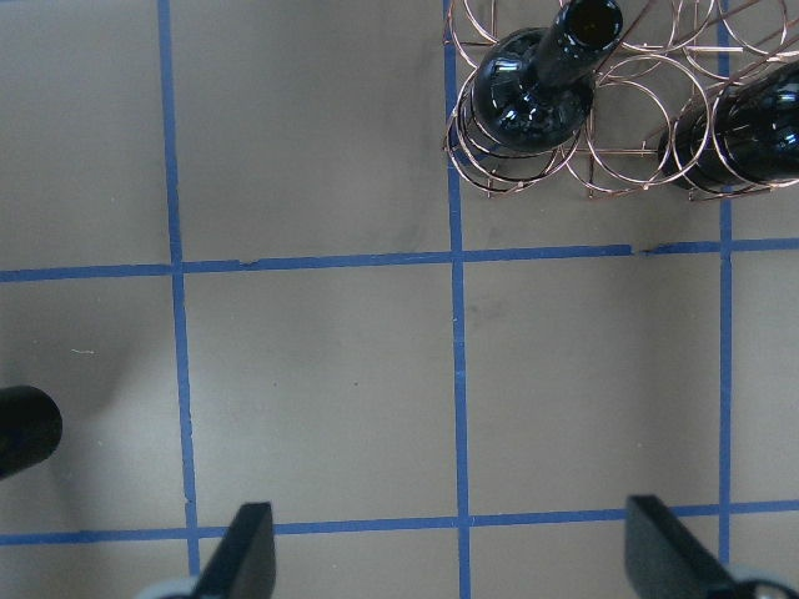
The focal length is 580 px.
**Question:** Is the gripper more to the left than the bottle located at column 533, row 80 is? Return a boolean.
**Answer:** true

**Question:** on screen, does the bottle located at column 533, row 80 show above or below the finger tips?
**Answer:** above

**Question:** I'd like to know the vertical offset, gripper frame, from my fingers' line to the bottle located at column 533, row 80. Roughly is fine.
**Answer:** 162 millimetres up

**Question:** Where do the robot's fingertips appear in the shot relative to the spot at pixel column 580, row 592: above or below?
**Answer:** above

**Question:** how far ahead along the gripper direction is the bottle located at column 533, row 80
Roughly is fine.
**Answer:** 164 millimetres

